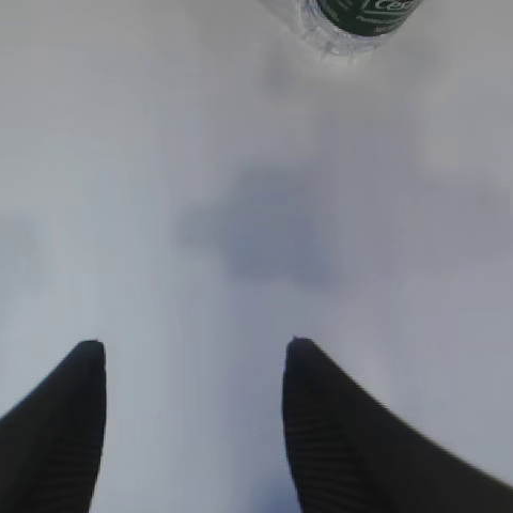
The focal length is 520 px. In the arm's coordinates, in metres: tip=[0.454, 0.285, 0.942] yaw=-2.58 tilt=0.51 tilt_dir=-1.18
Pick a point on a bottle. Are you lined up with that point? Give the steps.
Bottle: at (342, 27)
Going straight down, the gripper lands at: (161, 337)
Offset right in the image ≈ 0.093 m
Offset up in the image ≈ 0.167 m
Image right, in the arm's axes = (cos(yaw), sin(yaw)) = (cos(-2.58), sin(-2.58)) = (-0.846, -0.533)
Image up, in the arm's axes = (-sin(yaw), cos(yaw)) = (0.533, -0.846)
Move = offset right × image right + offset up × image up = 0.093 × (-0.846, -0.533) + 0.167 × (0.533, -0.846) = (0.010, -0.191) m
New position = tip + move = (0.454, 0.285) + (0.010, -0.191) = (0.464, 0.094) m
Distance to move = √(0.010² + (-0.191)²) = 0.191 m
Lined up (within 0.02 m)? 0.191 ≥ 0.02, so no
